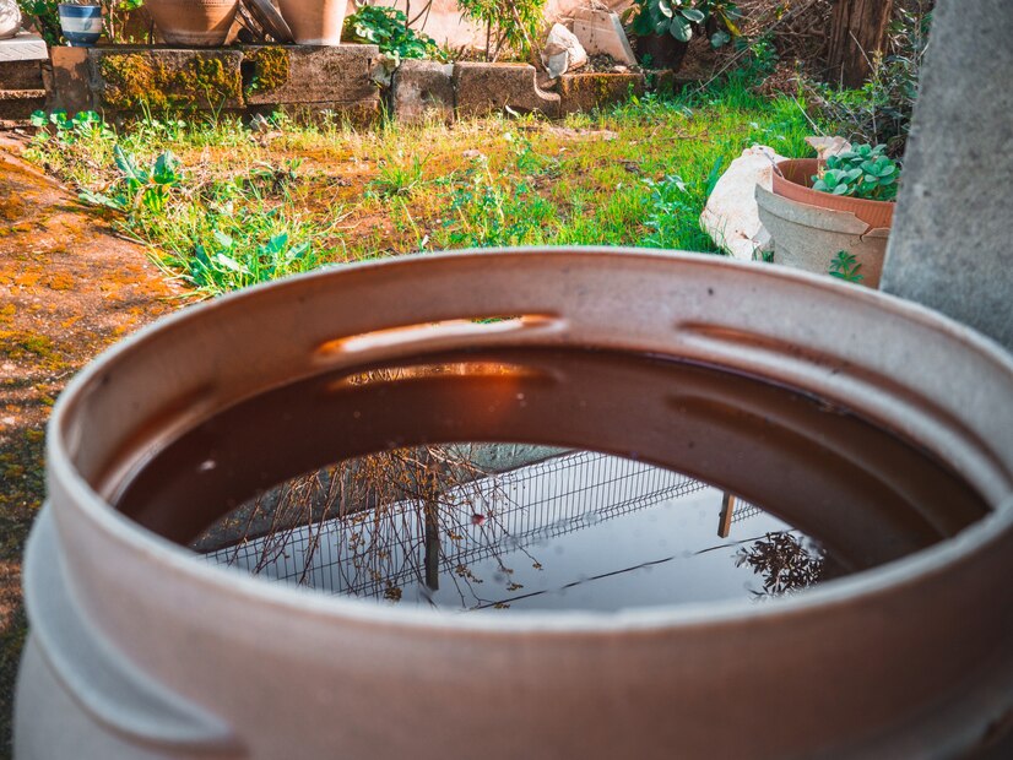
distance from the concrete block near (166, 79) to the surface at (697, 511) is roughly 2.80 metres
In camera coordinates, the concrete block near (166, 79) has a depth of 4.06 metres.
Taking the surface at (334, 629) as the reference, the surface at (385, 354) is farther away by 0.42 metres.
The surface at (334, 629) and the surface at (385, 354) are 0.51 metres apart.
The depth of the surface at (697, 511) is 1.76 metres.
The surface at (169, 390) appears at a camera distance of 1.71 metres.
